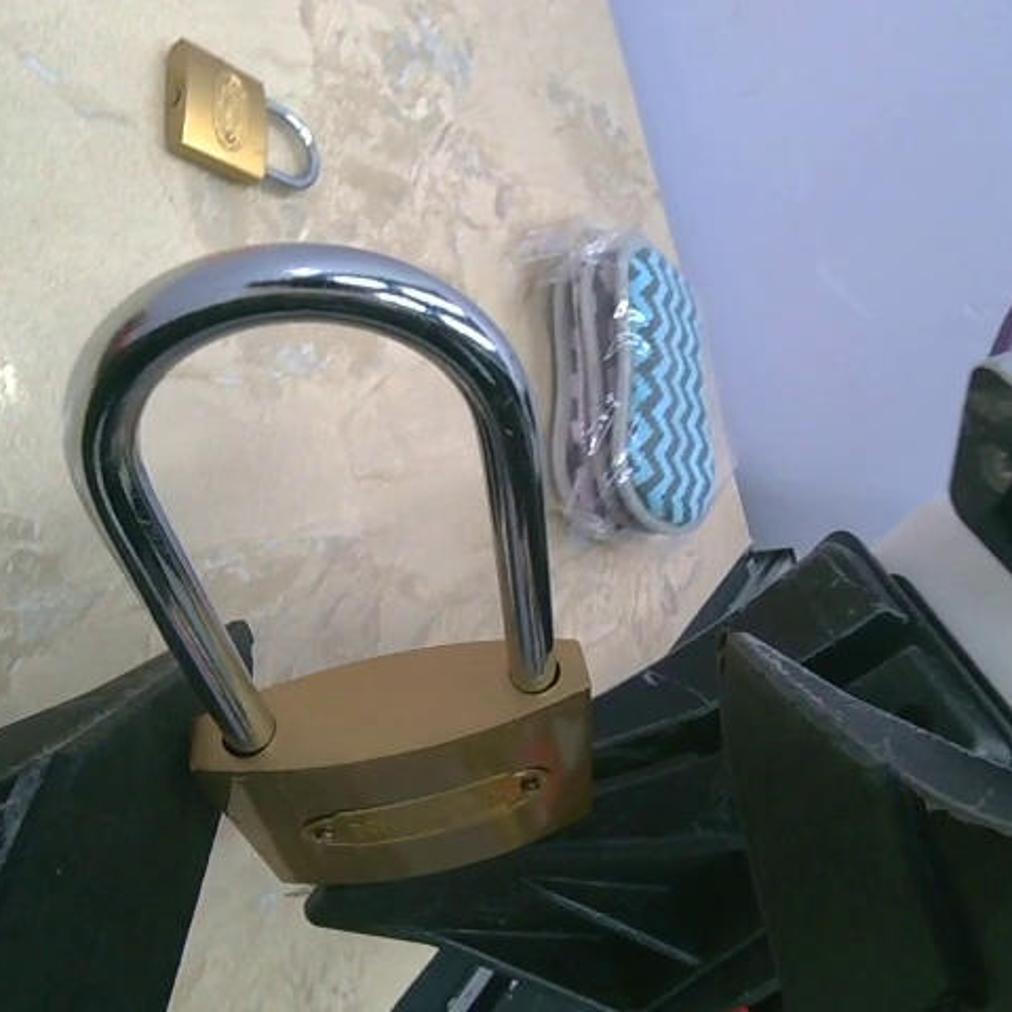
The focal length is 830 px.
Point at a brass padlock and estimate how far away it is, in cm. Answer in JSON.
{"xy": [439, 757], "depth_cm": 11.4}
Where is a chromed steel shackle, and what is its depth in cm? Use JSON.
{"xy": [213, 296], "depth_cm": 6.8}
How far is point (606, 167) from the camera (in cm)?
51.3
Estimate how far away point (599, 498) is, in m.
0.398
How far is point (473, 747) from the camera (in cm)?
11.5
